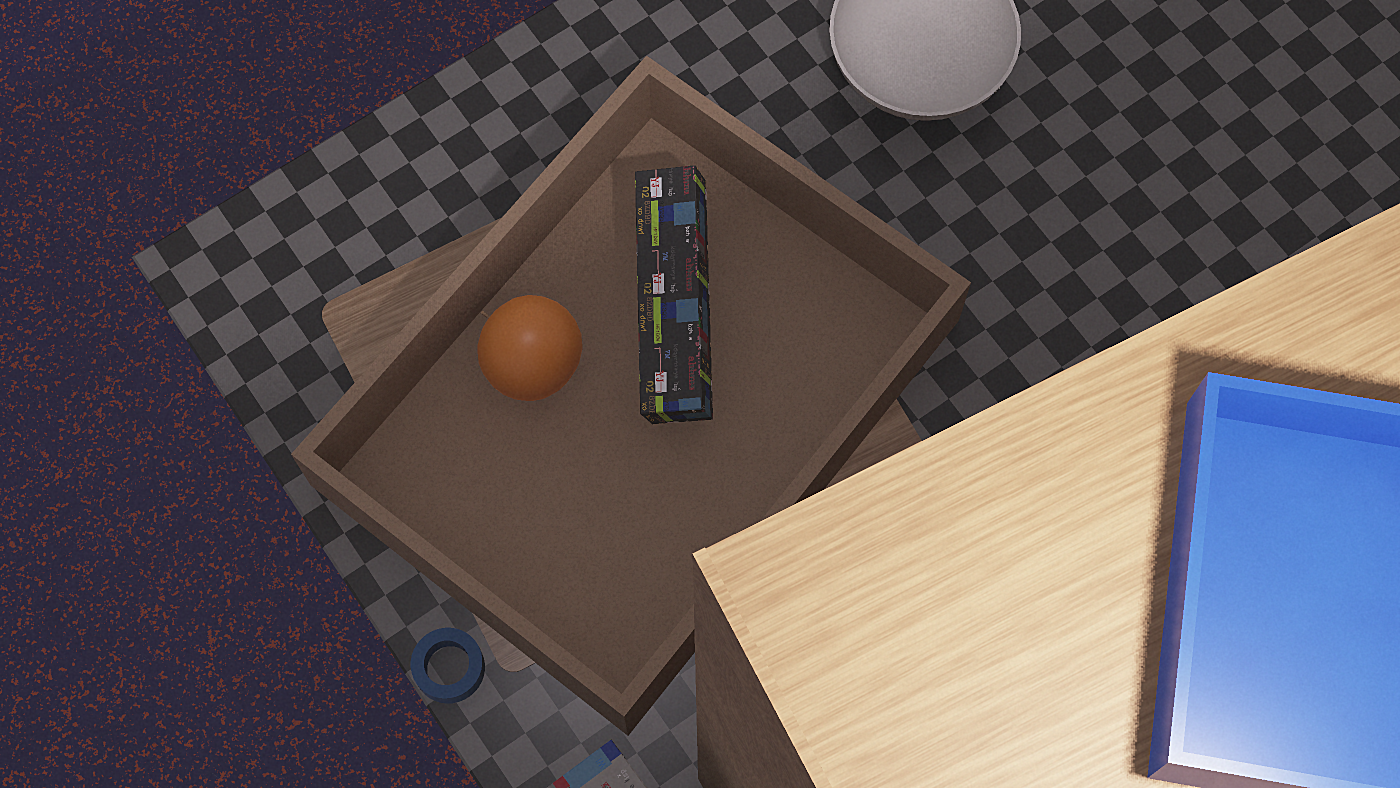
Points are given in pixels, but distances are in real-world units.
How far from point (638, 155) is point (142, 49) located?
110.3cm

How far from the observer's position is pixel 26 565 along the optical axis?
2245 mm

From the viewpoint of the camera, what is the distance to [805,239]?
1.557 meters

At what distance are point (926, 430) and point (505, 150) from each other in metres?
0.395

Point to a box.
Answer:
(673,295)

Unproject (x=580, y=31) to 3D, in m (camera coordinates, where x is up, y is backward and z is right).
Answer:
(0.289, -1.622, -0.095)

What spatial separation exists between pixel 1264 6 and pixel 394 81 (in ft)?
3.801

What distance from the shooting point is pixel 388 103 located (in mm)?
1601

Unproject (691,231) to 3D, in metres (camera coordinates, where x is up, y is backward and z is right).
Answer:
(0.119, -1.486, -0.006)

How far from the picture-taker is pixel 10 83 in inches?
96.22

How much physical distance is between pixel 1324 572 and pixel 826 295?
0.732 meters

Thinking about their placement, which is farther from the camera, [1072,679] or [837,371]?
[837,371]

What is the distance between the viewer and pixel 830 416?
1510 mm

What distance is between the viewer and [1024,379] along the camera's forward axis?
1.522m

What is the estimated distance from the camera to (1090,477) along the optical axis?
86.2 cm

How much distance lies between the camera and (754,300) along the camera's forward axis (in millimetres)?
1541

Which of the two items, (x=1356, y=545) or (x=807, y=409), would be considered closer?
(x=1356, y=545)

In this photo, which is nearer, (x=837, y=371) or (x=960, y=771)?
(x=960, y=771)
